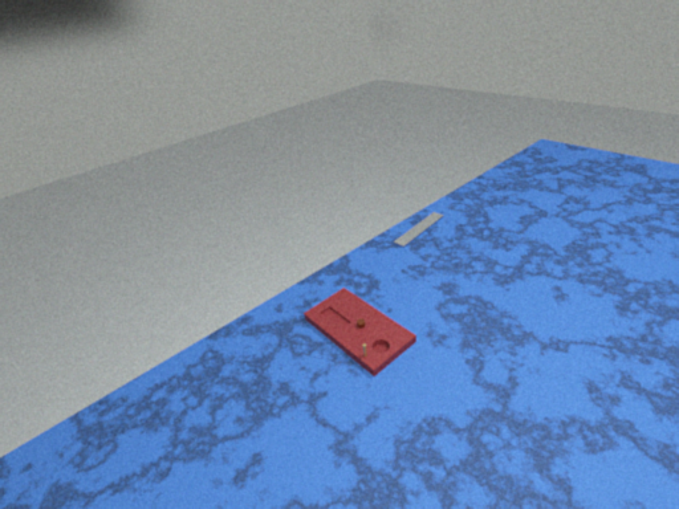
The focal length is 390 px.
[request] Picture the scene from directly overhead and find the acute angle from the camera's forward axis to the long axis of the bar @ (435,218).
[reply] 48°
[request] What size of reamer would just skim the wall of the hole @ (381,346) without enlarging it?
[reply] 0.025 meters
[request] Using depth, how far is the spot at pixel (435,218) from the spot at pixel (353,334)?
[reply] 0.378 meters
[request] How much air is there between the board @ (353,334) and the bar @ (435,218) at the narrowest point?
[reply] 0.171 meters
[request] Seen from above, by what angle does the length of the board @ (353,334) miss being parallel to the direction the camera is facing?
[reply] 36°
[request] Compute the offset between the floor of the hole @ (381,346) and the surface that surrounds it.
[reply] 0.010 meters
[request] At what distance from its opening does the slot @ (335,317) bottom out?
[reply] 0.005 meters
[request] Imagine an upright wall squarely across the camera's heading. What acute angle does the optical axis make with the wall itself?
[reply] 55°
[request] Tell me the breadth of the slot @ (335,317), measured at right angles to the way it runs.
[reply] 0.021 meters
